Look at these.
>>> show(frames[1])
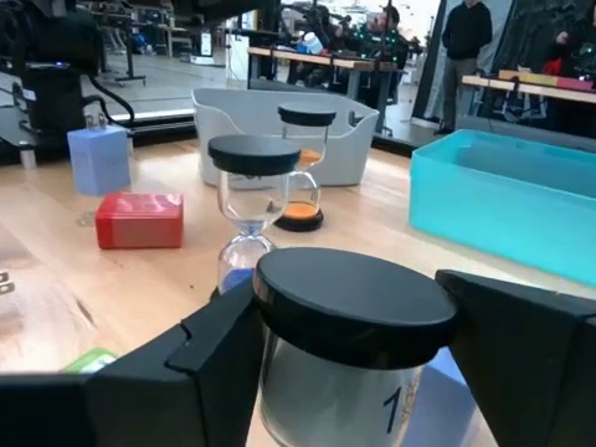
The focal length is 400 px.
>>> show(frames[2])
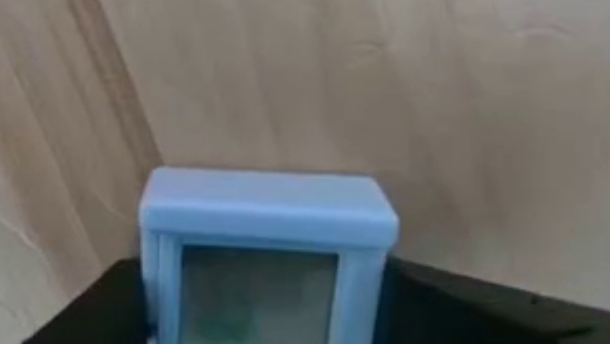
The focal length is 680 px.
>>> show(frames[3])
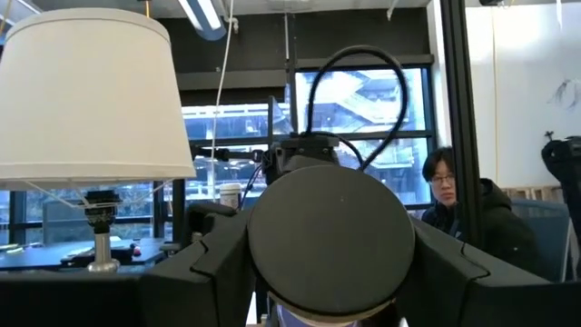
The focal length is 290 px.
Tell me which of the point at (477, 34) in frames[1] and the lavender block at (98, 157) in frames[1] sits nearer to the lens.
lavender block at (98, 157) in frames[1]

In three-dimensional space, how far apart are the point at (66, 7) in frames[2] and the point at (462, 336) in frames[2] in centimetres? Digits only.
6.8

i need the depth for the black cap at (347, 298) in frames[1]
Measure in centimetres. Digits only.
8.0

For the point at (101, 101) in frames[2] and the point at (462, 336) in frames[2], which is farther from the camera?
point at (101, 101) in frames[2]

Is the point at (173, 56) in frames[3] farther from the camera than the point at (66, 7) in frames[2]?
Yes.

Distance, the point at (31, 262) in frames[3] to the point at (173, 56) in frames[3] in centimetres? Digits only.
238.6

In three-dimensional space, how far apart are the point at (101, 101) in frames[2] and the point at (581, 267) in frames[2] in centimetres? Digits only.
7.9

